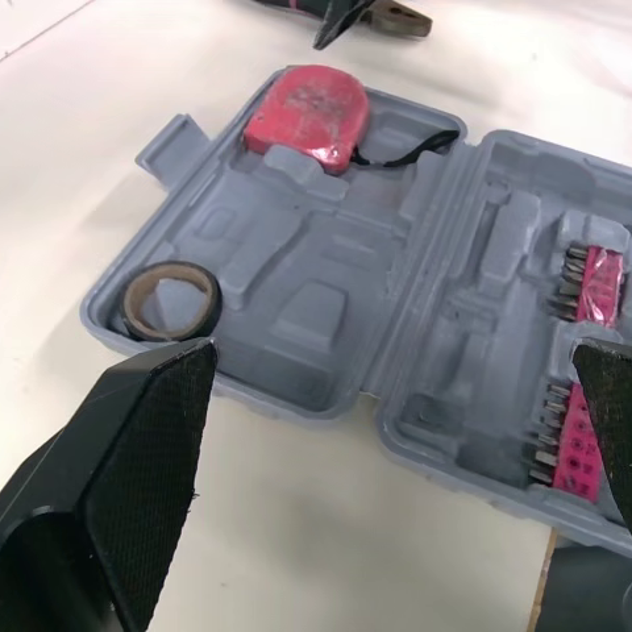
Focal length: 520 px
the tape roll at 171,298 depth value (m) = 0.227
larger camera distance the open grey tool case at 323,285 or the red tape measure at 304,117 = red tape measure
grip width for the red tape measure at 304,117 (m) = 0.061
